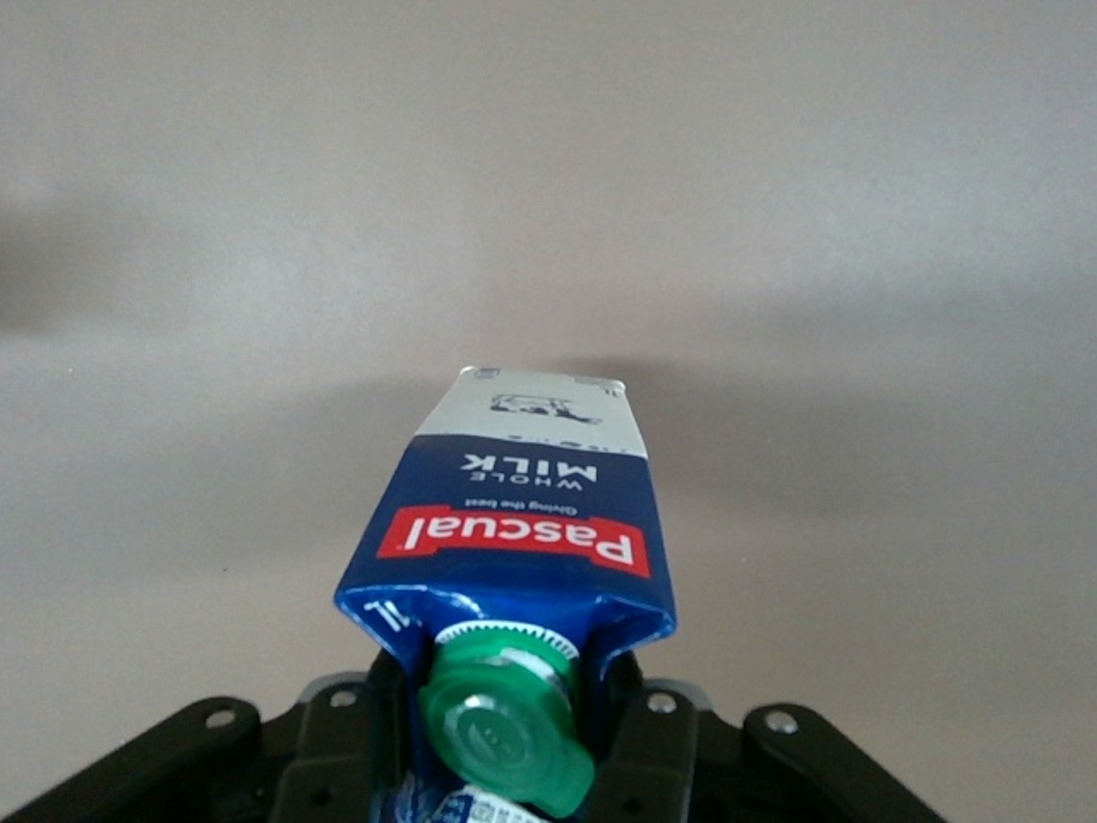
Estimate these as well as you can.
**How wide is the green cap, so I know how far to open the claw, in centimeters? No need to be exact. Just the number.**
3

**How far into the scene is the green cap, counting from the camera, in centimeters? No need to be exact. Just the number.**
12

